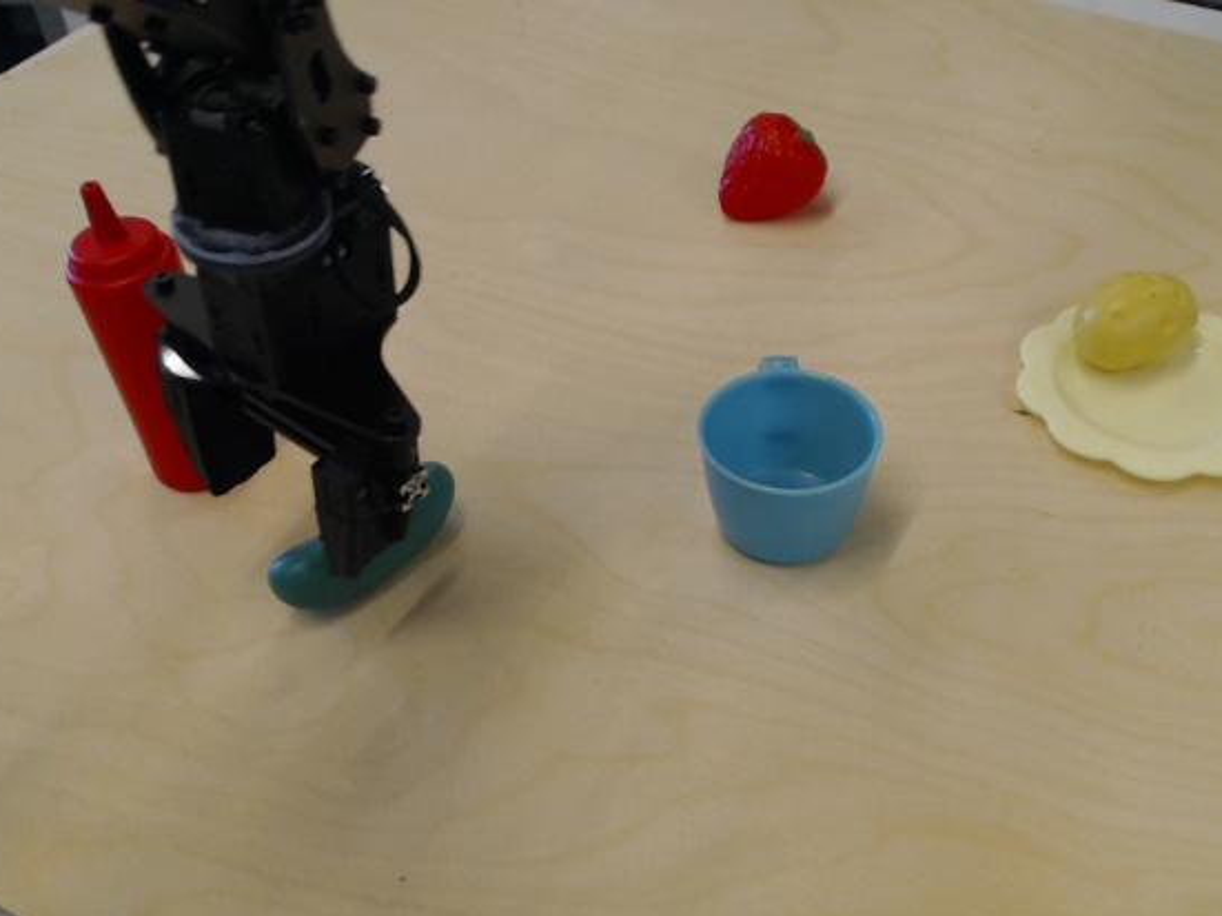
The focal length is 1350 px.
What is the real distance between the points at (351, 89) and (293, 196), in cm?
3.0
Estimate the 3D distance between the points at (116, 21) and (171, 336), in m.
0.14
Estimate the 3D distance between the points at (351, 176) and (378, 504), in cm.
9.0
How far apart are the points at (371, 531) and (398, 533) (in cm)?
1.2
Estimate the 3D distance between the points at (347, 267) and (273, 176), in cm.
4.3
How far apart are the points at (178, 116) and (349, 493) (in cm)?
10.6
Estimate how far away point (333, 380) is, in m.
0.37
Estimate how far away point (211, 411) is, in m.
0.41
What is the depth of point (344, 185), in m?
0.36
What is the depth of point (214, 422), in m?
0.41
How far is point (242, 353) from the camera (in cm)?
36.6
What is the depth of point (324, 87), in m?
0.32
